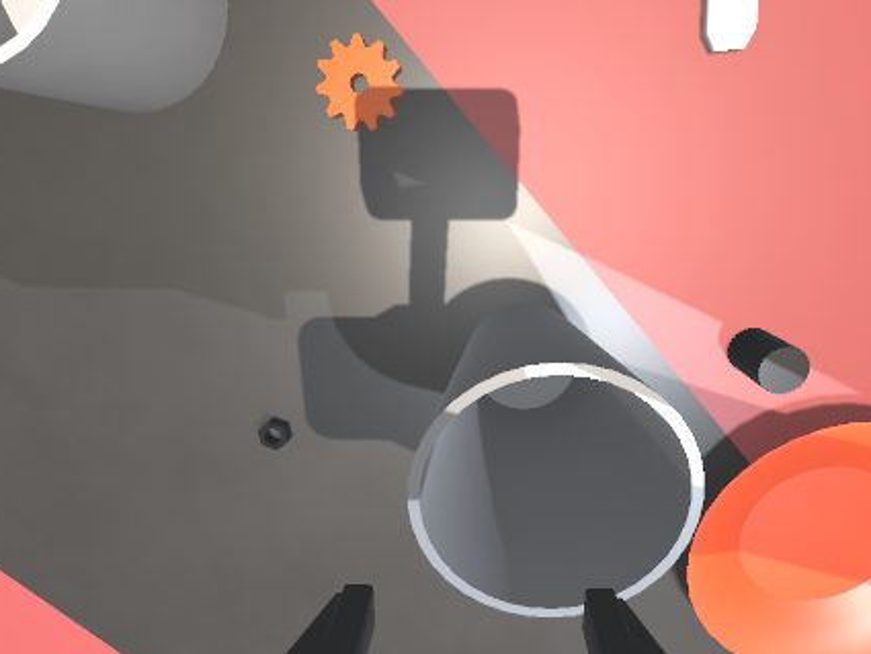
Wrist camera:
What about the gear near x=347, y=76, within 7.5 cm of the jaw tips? No.
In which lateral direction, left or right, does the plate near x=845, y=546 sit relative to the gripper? Right.
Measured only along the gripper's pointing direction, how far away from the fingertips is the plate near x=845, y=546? Approximately 133 mm.
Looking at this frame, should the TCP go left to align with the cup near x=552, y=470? No.
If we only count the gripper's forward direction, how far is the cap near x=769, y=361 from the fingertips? Approximately 105 mm.
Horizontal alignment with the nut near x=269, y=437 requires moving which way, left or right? Left.
